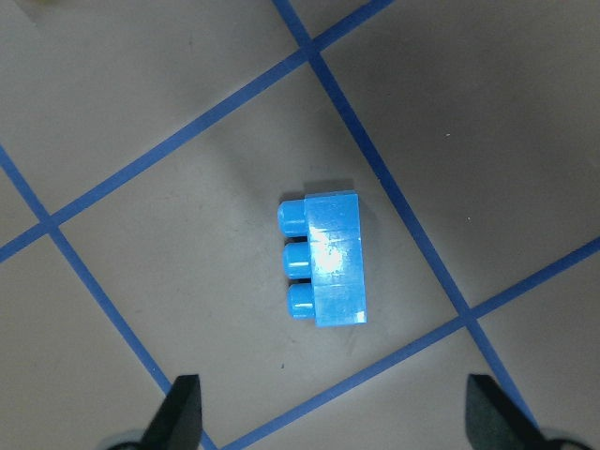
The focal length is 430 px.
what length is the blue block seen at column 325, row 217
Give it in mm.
I'd say 88 millimeters.
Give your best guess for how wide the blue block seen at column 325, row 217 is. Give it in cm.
About 5.3 centimeters.
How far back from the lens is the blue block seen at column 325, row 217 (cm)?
The depth is 27.4 centimeters.
